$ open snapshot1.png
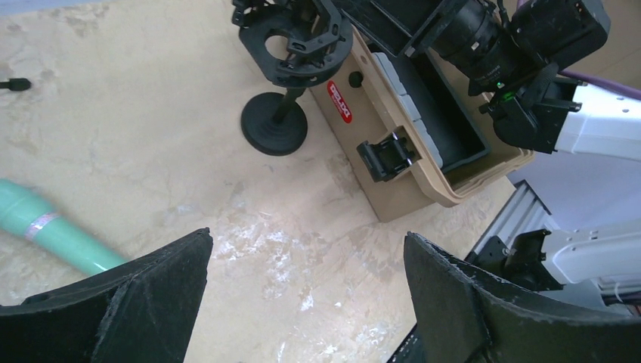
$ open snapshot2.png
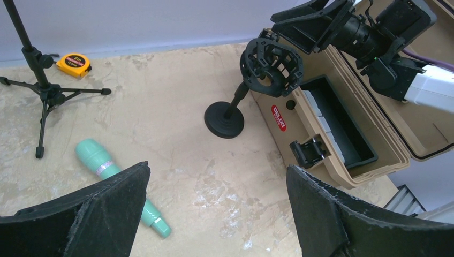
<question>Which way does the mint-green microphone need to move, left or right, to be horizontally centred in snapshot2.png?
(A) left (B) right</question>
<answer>(B) right</answer>
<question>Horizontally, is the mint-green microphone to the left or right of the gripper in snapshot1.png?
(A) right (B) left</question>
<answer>(B) left</answer>
